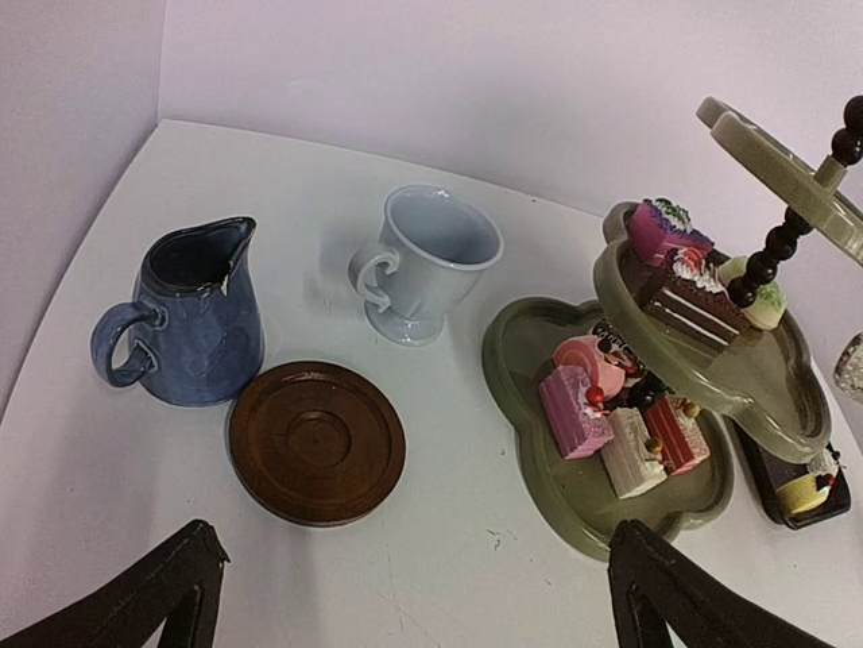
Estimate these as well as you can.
> Give the true size of the pale mug at (406, 290) along its longest axis. Measure in meters. Just the number.
0.115
> What's the pale mug at (406, 290)'s width, in meters? Just the number.
0.071
> Figure out whether the dark blue mug at (193, 320) or the brown saucer is nearer the camera.
dark blue mug
